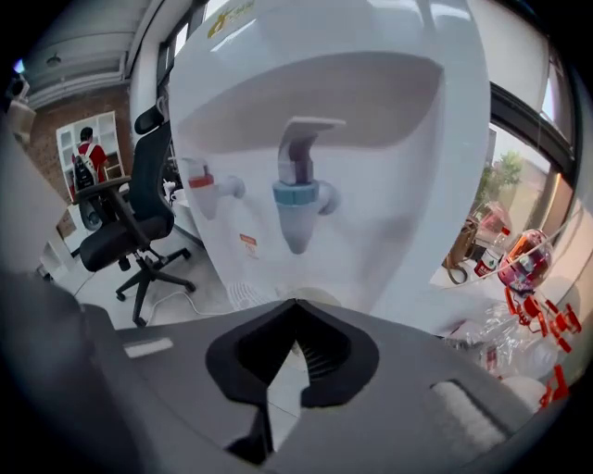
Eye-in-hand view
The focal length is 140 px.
Of point 215,222 and point 292,245, the one with the larger depth is point 215,222.
Of point 203,180 and point 190,202, the one with the larger depth is point 190,202.
Of point 246,162 and point 185,215, the one with the larger depth is point 185,215.
The real-world distance between point 292,245 and point 246,162 is approximately 4 inches.
